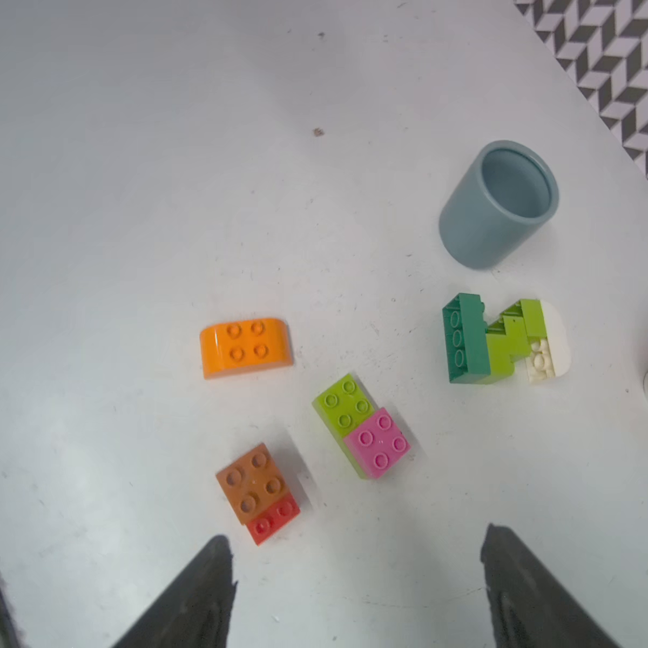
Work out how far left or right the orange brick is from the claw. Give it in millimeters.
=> 66 left
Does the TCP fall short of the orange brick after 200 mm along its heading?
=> no
